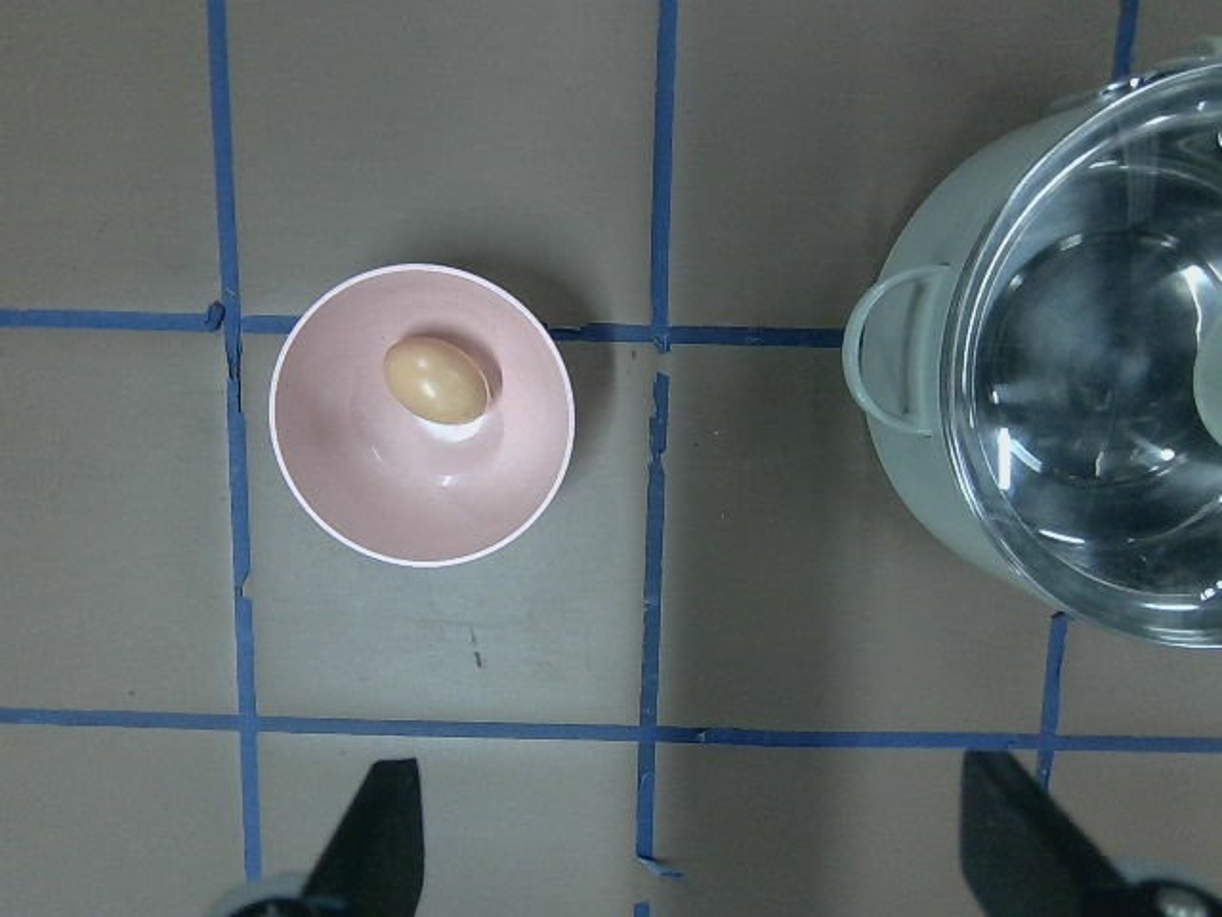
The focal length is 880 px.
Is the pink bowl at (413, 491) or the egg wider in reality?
the pink bowl
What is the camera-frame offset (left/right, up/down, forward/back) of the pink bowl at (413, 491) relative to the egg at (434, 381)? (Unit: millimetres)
18 mm left, 59 mm down, 31 mm forward
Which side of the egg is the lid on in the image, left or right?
right
